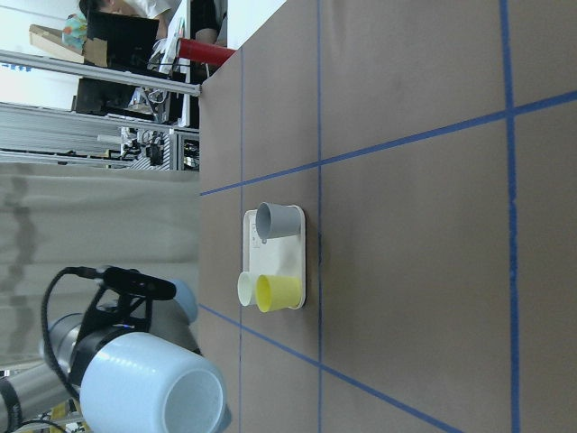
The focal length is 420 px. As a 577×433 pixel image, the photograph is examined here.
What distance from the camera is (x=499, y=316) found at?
1.595 ft

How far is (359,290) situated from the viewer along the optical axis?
0.71 metres

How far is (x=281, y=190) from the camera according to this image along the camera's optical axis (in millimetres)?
966

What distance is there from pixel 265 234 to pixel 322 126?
0.25 meters

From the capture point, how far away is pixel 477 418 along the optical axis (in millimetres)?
507

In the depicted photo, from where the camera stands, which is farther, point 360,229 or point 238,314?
point 238,314

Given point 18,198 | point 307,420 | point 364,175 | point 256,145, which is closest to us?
point 364,175

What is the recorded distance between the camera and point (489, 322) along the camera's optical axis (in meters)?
0.50

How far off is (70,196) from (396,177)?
5.366 ft

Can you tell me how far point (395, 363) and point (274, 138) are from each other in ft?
1.93

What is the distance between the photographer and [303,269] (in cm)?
86.2

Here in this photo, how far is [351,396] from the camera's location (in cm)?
72.2

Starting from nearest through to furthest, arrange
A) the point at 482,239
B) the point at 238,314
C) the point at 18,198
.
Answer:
the point at 482,239 < the point at 238,314 < the point at 18,198

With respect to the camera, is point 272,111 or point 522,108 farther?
point 272,111

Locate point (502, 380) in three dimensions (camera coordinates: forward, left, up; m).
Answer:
(0.480, -0.246, -0.190)

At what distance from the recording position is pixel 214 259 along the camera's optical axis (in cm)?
136.5

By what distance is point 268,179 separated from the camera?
1.03 m

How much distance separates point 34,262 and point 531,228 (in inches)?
74.49

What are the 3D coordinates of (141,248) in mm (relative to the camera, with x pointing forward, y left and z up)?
(1958, 697, -156)

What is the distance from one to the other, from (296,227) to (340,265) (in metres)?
0.14

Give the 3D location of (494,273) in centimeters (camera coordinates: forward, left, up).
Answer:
(49.3, -24.2, -6.9)

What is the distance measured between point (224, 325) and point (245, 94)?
2.242ft

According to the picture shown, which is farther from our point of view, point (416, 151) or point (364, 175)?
point (364, 175)
